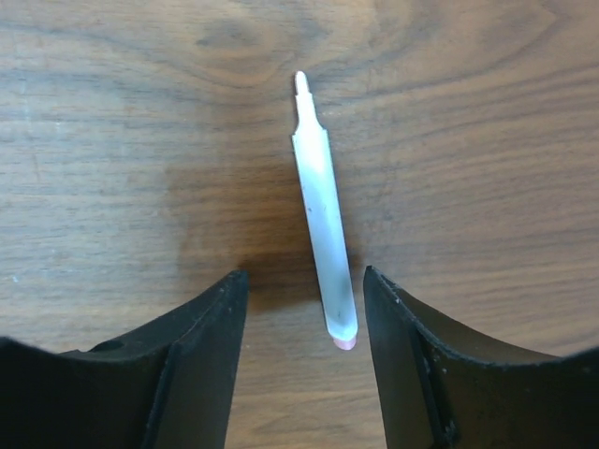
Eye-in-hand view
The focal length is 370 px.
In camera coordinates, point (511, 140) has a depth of 6.0 in.
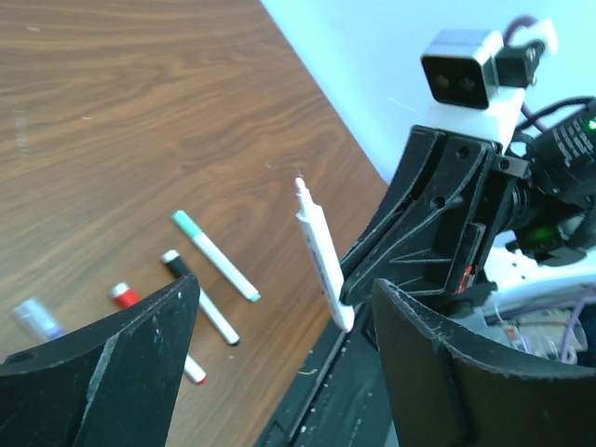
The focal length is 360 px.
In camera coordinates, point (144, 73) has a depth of 16.3 in.
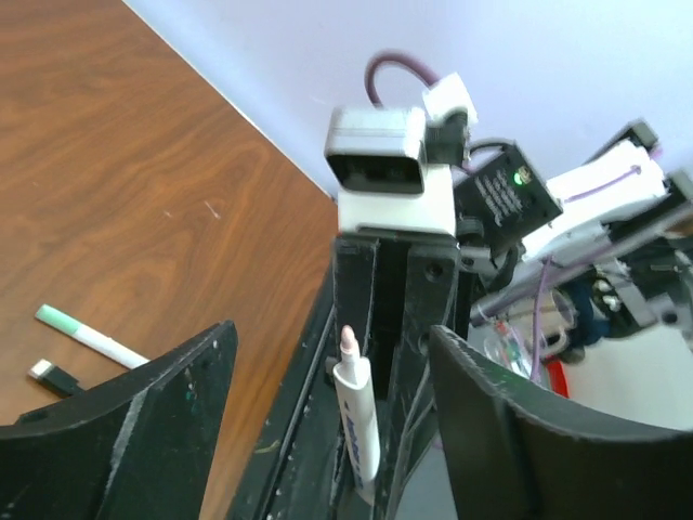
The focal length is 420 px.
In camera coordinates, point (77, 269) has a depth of 14.4 in.
